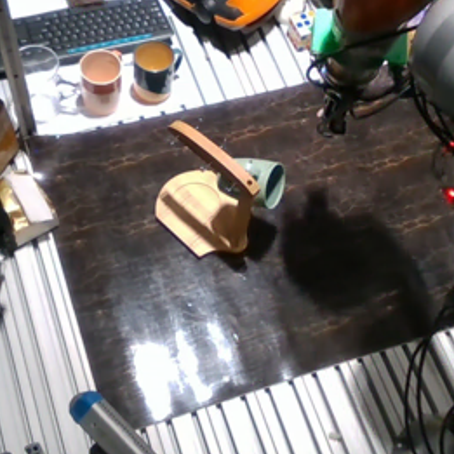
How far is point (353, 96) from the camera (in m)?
1.206
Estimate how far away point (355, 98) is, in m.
1.213
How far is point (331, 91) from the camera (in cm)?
121.2
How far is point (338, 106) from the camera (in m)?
1.230
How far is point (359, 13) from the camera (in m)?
1.018
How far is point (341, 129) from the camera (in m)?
1.243
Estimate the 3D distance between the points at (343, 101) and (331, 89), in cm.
2.7
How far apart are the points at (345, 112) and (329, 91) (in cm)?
4.5
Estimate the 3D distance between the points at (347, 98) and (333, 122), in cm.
5.6
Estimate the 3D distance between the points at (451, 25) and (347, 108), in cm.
37.5
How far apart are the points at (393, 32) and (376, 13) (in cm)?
6.0
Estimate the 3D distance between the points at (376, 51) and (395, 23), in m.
0.068
